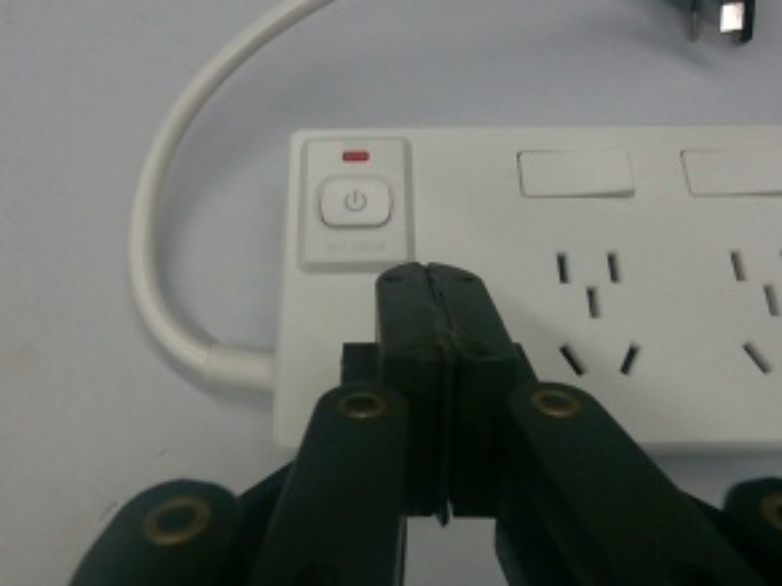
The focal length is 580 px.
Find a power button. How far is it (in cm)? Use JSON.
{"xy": [352, 196], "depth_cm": 15.0}
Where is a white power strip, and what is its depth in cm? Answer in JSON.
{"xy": [708, 258], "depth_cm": 14.6}
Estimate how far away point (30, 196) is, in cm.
18.1
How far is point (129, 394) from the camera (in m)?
0.160
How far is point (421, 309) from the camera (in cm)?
9.0
